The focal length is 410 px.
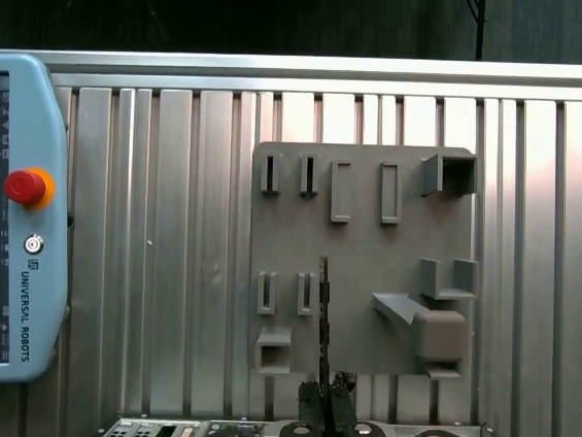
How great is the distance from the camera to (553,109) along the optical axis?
15.62 inches

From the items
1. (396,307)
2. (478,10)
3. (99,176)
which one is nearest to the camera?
(396,307)

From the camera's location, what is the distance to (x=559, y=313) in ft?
1.266

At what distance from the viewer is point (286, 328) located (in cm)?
38.1

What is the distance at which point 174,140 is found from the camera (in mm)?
398

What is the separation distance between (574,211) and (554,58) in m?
1.108

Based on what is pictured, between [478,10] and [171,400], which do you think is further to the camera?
[478,10]

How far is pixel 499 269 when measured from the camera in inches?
15.29

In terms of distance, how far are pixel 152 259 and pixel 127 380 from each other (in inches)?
4.71

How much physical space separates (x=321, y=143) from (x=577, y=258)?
27.1 cm

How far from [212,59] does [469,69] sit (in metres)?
0.251

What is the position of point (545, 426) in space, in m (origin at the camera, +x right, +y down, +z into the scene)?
(0.245, 0.200, 0.380)

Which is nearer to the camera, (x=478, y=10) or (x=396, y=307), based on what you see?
(x=396, y=307)

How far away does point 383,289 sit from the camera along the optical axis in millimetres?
383

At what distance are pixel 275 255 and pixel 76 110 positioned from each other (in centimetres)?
24.0

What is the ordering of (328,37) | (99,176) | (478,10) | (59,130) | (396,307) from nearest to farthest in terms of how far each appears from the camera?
(396,307) → (59,130) → (99,176) → (478,10) → (328,37)

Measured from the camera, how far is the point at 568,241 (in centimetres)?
38.9

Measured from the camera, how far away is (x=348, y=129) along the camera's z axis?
39.6 centimetres

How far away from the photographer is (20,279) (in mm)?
359

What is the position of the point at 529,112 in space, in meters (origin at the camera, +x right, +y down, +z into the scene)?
(0.234, -0.103, 0.396)

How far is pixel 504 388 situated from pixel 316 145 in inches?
11.58

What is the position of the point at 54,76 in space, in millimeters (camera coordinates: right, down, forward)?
(-231, -138, 401)
